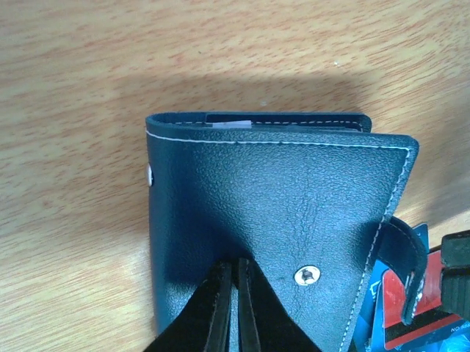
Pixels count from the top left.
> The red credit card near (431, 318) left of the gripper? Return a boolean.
false
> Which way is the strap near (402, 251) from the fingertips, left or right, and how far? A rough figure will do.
To be in line with the strap near (402, 251), the fingertips should slide 6 centimeters right.
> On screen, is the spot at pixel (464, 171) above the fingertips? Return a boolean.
True.
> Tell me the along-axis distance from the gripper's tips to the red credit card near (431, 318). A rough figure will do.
Along the tool axis, the red credit card near (431, 318) sits beyond the tool tip by 4 centimeters.
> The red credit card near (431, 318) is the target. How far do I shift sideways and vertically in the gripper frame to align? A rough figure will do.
The alignment correction needed for the red credit card near (431, 318) in the gripper's own frame is 11 centimeters right and 7 centimeters down.
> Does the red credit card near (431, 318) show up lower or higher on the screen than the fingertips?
The red credit card near (431, 318) is lower in the photo.
